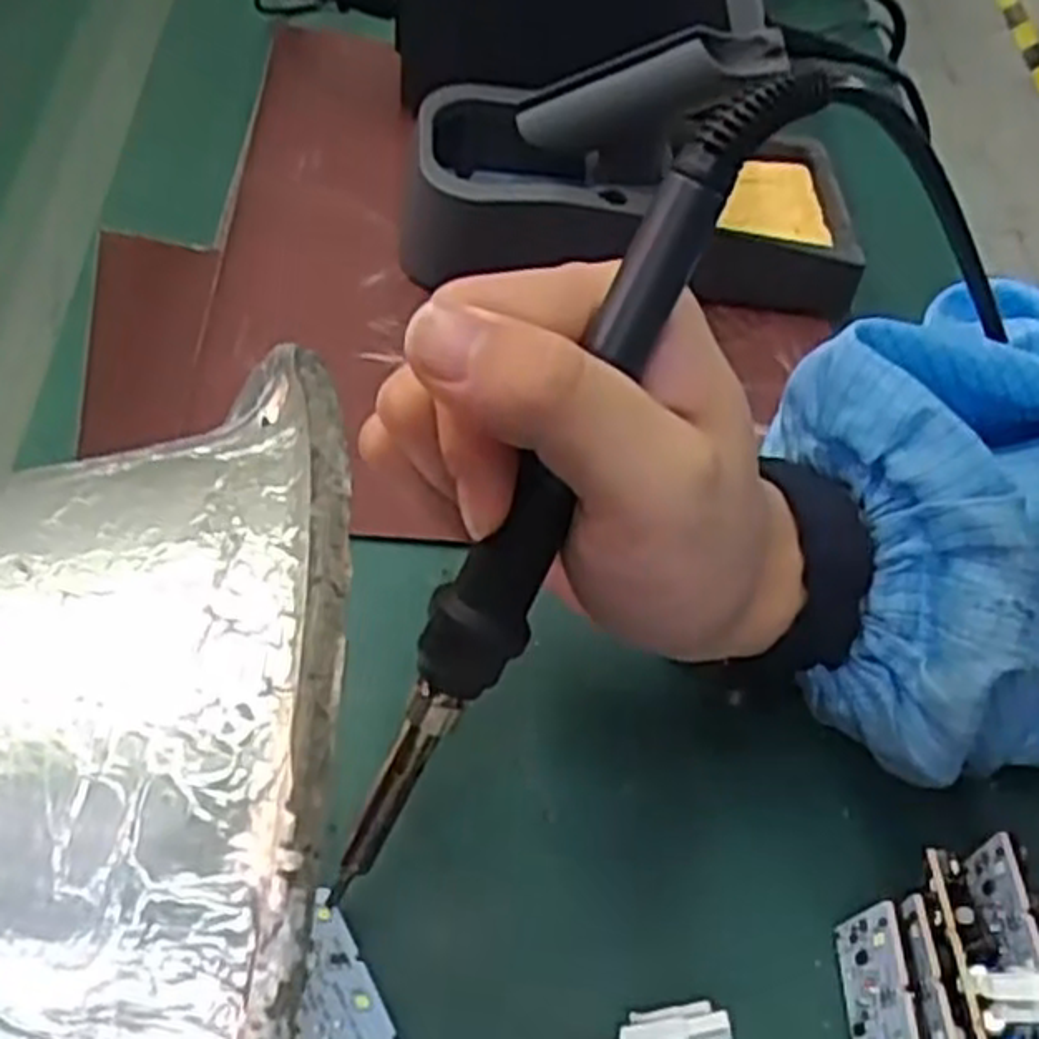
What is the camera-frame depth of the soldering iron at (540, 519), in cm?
22.8
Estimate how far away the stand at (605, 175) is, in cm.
39.5
